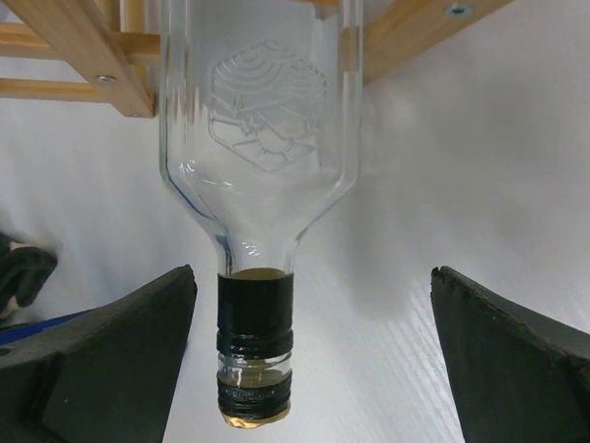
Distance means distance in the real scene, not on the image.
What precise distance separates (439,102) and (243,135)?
10.8 cm

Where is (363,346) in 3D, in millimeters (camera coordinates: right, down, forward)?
(37, 67, 223)

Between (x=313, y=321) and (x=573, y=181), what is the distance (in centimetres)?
14.6

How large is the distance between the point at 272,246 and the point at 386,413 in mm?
127

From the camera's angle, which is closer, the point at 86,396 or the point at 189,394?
the point at 86,396

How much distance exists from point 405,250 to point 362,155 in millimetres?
53

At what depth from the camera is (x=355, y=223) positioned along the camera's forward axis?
0.221m

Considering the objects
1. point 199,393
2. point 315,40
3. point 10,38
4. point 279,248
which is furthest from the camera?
point 199,393

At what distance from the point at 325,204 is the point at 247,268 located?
3.6 centimetres

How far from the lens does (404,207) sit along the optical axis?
0.674 feet

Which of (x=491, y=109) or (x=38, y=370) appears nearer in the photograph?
(x=38, y=370)

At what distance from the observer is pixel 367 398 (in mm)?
223

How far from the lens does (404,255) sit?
0.679 feet

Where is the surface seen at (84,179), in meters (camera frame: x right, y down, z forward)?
(-0.172, -0.034, 0.355)

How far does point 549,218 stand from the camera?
0.171 meters

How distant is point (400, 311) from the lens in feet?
0.689

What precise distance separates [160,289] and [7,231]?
0.399 m

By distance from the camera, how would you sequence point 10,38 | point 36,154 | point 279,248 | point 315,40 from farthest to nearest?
point 36,154 → point 10,38 → point 279,248 → point 315,40

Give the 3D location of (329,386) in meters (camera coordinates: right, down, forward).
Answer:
(0.020, 0.093, 0.236)

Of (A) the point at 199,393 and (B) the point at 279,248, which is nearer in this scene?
(B) the point at 279,248

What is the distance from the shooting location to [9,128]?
1.374 feet

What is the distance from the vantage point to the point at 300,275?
24.2cm

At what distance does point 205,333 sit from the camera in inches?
11.30
